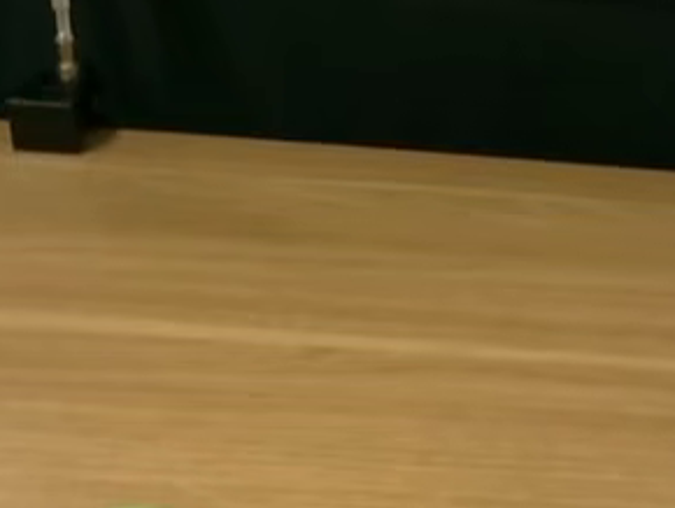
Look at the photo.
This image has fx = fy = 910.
From the lens, the surface at (503, 229) is about 53.1 cm away.
Measured from the camera, the surface at (389, 80) is 70.3 cm away.
From the surface at (478, 483) to the surface at (459, 276) it is 15.5 cm.
As far as I can tell, the surface at (666, 78) is 67.7 cm from the camera.
distance from the surface at (189, 220) to the surface at (389, 80) is roughly 24.7 cm
